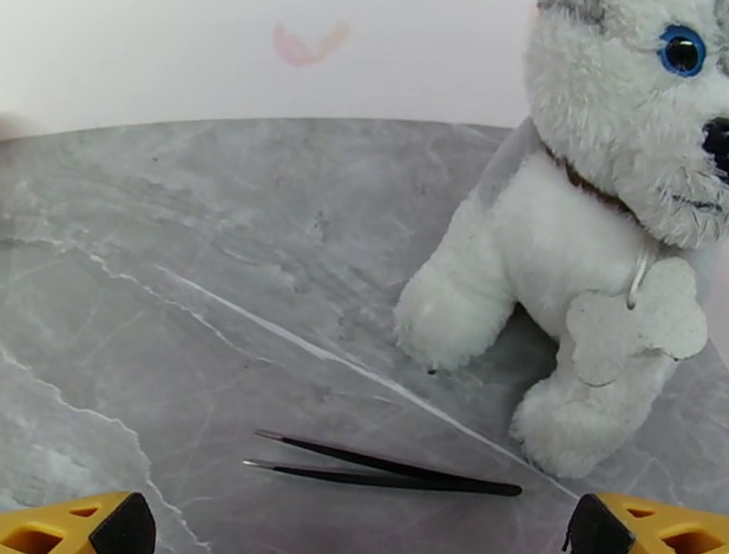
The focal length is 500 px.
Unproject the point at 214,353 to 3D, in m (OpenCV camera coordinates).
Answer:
(-0.073, 0.037, 0.234)

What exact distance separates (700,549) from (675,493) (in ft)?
0.544

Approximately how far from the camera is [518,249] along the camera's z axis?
0.190m

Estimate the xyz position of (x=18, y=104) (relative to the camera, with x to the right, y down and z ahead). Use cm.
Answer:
(-33.9, -17.1, 37.2)

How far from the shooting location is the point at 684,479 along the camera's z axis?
195mm

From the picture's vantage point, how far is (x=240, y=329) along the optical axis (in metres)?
0.247

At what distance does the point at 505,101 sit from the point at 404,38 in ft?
0.392

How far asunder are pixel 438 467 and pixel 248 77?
354 mm

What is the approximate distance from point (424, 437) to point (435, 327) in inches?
2.04

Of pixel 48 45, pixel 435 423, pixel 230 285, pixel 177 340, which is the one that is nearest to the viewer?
pixel 435 423

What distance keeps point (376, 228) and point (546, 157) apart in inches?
6.30

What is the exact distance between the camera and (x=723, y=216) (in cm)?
11.7

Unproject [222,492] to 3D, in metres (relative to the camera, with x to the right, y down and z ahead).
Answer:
(-0.057, 0.087, 0.182)

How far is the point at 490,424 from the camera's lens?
218 millimetres

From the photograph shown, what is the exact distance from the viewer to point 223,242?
0.297 m

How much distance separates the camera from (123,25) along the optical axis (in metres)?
0.350

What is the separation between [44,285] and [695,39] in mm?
330

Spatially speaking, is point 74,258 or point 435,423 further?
point 74,258

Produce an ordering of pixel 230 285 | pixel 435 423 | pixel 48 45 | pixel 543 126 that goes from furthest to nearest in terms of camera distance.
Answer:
1. pixel 48 45
2. pixel 230 285
3. pixel 435 423
4. pixel 543 126

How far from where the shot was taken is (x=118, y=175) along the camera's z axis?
347 mm

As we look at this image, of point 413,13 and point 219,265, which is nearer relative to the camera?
point 219,265

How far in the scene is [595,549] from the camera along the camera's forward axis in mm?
81

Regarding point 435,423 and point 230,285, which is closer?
point 435,423
